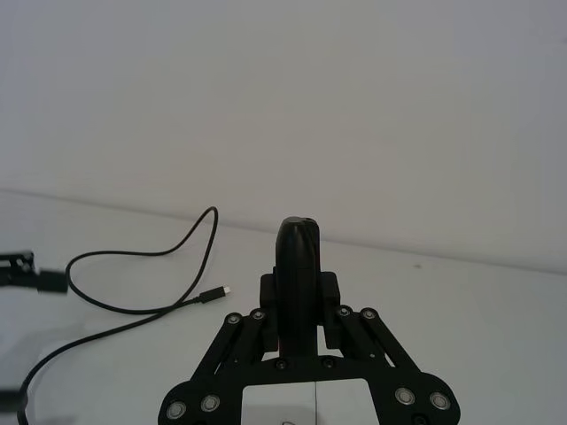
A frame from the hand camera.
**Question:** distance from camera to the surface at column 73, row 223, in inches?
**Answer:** 20.5 in.

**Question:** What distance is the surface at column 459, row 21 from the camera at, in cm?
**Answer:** 36.2 cm.

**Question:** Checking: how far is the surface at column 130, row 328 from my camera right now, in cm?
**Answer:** 35.3 cm.

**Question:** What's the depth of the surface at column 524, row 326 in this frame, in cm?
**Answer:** 35.7 cm.

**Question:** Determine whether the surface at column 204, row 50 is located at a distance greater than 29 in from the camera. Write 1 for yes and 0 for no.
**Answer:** 0

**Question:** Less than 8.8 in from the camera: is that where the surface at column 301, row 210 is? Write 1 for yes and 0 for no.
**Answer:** 0

